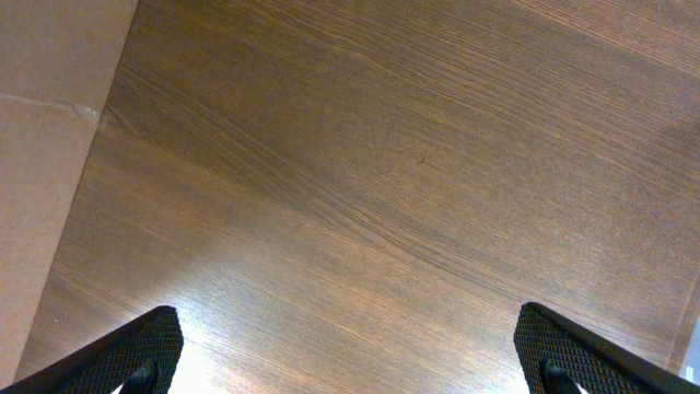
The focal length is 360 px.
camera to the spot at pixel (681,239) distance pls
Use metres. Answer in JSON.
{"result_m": 0.343}
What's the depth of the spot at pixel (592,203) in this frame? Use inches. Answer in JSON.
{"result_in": 13.8}
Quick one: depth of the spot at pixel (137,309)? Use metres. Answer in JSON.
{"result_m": 0.422}
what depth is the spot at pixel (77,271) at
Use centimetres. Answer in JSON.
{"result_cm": 42.8}
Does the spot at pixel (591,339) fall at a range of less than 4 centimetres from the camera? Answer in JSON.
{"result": false}
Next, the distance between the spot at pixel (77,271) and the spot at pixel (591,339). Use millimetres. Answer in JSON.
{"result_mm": 527}
